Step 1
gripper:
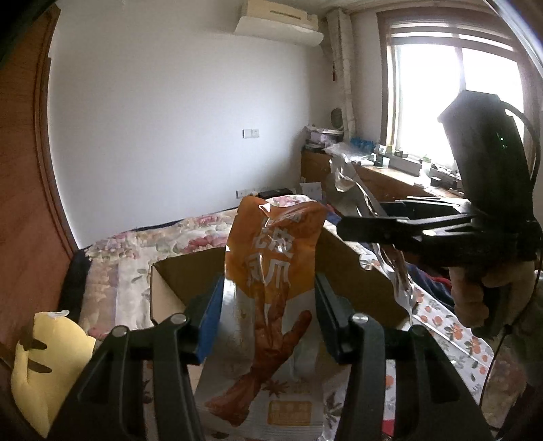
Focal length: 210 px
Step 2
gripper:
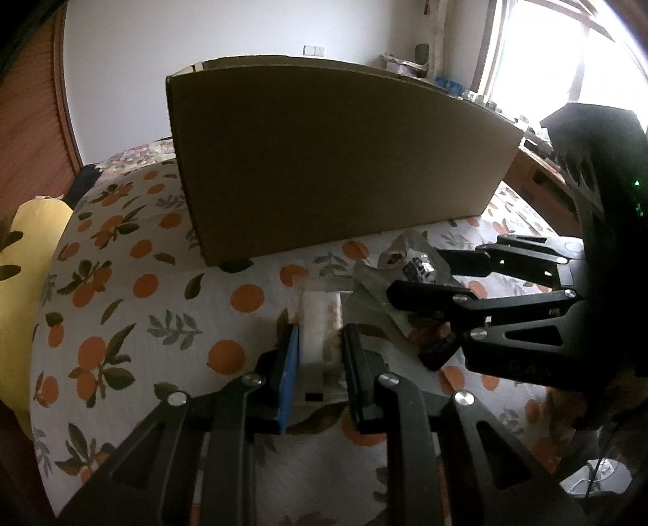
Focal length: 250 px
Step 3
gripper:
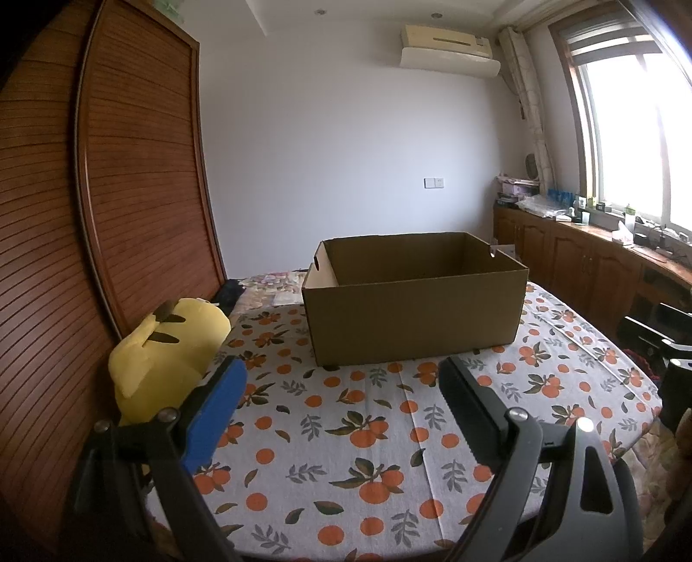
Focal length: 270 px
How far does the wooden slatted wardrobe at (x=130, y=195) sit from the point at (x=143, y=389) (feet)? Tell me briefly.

Roughly 1.9 feet in a straight line.

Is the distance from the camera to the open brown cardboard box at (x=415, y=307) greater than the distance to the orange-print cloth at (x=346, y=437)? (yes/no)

yes

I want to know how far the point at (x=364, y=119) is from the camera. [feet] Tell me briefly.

Maybe 5.9 feet.

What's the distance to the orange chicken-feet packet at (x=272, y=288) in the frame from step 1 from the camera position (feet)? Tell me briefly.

I'd say 0.4 feet.

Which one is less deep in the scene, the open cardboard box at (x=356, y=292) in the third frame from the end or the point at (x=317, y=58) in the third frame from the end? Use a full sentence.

The open cardboard box at (x=356, y=292) in the third frame from the end is closer to the camera.

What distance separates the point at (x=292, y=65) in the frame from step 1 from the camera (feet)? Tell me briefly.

5.5 feet, roughly.

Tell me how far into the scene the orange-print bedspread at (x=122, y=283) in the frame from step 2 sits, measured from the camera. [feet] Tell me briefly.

Approximately 0.4 feet.

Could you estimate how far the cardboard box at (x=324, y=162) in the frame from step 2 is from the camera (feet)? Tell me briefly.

Close to 0.4 feet.

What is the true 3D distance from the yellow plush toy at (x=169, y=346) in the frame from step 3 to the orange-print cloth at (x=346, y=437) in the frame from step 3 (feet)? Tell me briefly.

Approximately 1.6 feet.

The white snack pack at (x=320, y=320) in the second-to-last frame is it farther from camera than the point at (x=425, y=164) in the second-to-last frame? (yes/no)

no

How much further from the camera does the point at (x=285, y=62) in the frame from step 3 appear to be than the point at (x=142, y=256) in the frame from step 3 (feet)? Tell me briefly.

Looks like 3.0 feet.

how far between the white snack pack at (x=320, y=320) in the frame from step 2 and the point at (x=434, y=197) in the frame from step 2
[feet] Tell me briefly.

That's roughly 0.5 feet.

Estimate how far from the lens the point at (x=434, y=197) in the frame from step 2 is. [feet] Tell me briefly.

About 0.6 feet.

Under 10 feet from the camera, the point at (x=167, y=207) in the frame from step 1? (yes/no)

yes

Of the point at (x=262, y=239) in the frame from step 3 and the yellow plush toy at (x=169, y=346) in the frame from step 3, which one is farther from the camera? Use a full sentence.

That would be the point at (x=262, y=239) in the frame from step 3.

